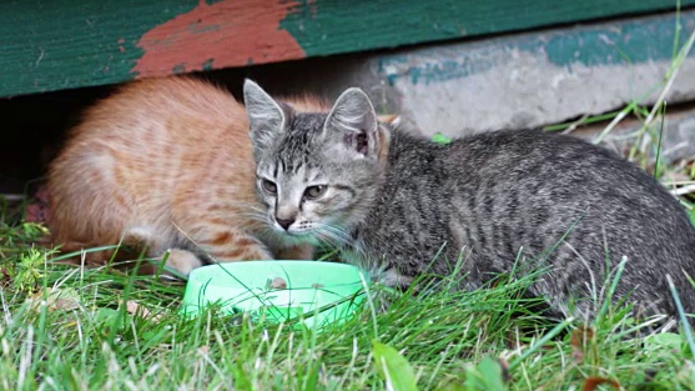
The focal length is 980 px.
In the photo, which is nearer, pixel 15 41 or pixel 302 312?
pixel 302 312

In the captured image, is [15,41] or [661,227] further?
[15,41]

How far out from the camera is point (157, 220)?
4062 mm

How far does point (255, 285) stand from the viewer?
11.7 feet

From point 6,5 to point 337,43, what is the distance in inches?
56.9

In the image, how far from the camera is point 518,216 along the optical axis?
341cm

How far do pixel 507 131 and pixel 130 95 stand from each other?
165 cm

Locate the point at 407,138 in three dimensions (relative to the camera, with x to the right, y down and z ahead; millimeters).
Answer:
(235, -225, 3833)

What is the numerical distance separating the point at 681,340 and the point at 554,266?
511mm

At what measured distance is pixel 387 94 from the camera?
4.61 meters

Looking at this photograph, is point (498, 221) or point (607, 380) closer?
point (607, 380)

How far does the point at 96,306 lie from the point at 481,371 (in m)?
1.46

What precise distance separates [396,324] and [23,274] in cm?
135

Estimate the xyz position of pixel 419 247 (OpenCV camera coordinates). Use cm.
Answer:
(26, 19, 350)

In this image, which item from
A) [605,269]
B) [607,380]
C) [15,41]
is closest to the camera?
[607,380]

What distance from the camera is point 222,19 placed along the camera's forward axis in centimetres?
427

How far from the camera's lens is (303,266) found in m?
3.61

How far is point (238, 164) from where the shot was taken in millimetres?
3987

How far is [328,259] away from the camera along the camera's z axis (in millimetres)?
4022

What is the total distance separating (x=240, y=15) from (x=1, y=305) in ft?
5.47

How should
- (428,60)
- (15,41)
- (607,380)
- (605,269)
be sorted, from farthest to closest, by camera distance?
(428,60) > (15,41) > (605,269) > (607,380)

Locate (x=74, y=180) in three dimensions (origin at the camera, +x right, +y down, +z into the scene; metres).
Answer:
(-1.13, -0.06, 4.07)

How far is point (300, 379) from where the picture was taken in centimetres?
251
